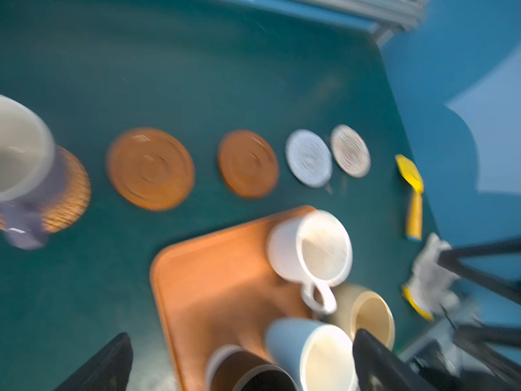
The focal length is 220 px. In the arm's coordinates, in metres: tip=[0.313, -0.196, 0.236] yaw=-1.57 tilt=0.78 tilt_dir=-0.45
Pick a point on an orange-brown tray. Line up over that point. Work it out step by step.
Orange-brown tray: at (222, 294)
Where the gripper would land: (171, 291)
Gap right in the picture: about 0.070 m
Gap up in the picture: about -0.007 m
Picture right, in the arm's axes = (cos(yaw), sin(yaw)) = (cos(-1.57), sin(-1.57)) = (0.001, -1.000)
Picture up, in the arm's axes = (-sin(yaw), cos(yaw)) = (1.000, 0.001)
Move = gap right * picture right + gap up * picture up = 0.070 * (0.001, -1.000) + (-0.007) * (1.000, 0.001) = (-0.007, -0.070) m
New position = tip + move = (0.313, -0.196) + (-0.007, -0.070) = (0.306, -0.266) m
Length of the move = sqrt((-0.007)^2 + (-0.070)^2) = 0.070 m
Lined up already (within 0.02 m)? 0.070 >= 0.02, so no
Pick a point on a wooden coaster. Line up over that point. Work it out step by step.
Wooden coaster: at (248, 162)
Where the gripper would land: (171, 291)
Gap right in the picture: about 0.110 m
Gap up in the picture: about 0.186 m
Picture right, in the arm's axes = (cos(yaw), sin(yaw)) = (cos(-1.57), sin(-1.57)) = (0.001, -1.000)
Picture up, in the arm's axes = (-sin(yaw), cos(yaw)) = (1.000, 0.001)
Move = gap right * picture right + gap up * picture up = 0.110 * (0.001, -1.000) + 0.186 * (1.000, 0.001) = (0.186, -0.110) m
New position = tip + move = (0.313, -0.196) + (0.186, -0.110) = (0.499, -0.306) m
Length of the move = sqrt(0.186^2 + (-0.110)^2) = 0.216 m
Lined up already (within 0.02 m)? 0.216 >= 0.02, so no
